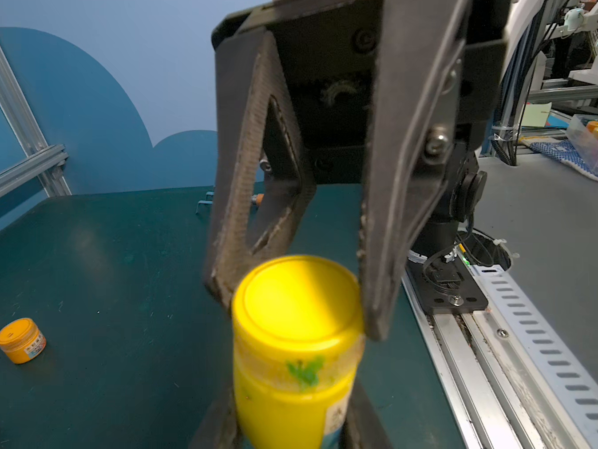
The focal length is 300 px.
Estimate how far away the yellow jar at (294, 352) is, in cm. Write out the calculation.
Actual size ~ 2.9 cm
Edges: (233, 354), (363, 350)
Apparent size = sqrt((363 - 233)**2 + (354 - 350)**2) = 130 px
Distance from the camera = focal length * actual size / apparent size = 300 * 2.9 / 130 = 6.7 cm
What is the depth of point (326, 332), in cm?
6.3
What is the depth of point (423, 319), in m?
0.330
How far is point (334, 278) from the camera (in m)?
0.076
